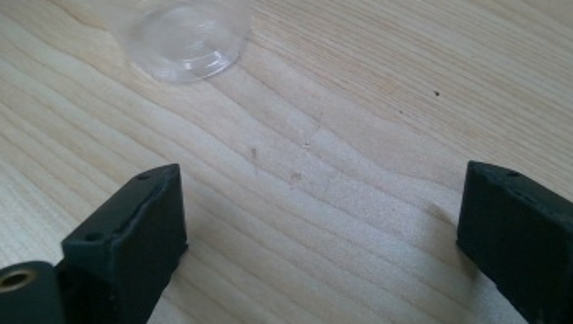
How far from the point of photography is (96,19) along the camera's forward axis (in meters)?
0.147

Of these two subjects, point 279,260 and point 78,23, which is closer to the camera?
point 279,260

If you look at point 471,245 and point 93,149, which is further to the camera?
point 93,149

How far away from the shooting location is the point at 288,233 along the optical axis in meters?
0.103

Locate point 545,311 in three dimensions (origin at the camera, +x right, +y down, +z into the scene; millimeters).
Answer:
(45, 26, 62)

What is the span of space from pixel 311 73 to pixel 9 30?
0.404ft

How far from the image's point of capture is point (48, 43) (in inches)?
5.50

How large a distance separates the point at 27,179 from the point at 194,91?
0.059 m

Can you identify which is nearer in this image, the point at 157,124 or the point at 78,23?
the point at 157,124

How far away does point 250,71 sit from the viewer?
0.432ft

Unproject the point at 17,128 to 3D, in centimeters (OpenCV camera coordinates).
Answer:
(-9.1, -1.1, 12.1)

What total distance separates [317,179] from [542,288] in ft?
0.204

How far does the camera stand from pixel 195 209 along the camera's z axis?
0.107 meters

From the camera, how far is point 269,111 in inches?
4.84

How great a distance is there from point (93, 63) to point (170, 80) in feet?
0.106

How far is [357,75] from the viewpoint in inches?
5.12

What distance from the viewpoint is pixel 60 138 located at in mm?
119

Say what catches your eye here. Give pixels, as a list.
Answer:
- clear plastic cup [184,33]
